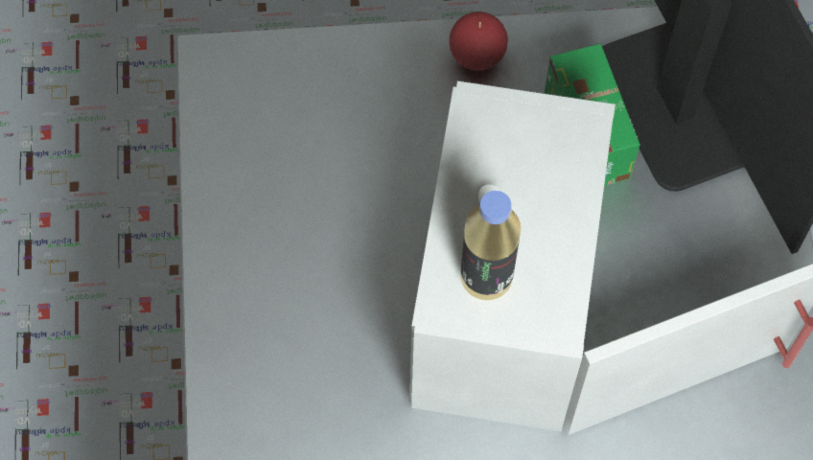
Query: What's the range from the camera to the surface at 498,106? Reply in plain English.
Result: 1.94 m, roughly.
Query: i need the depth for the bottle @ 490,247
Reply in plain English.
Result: It's roughly 1.73 m from the lens.
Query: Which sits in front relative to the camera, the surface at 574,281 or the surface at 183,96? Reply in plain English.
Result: Pretty sure it's the surface at 574,281.
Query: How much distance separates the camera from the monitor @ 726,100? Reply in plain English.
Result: I'd say 2.08 m.
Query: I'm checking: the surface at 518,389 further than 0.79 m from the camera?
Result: Yes.
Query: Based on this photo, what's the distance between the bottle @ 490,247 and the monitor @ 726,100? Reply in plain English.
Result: That's roughly 0.49 m.
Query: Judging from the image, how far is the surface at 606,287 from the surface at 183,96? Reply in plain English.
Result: It's about 0.58 m.
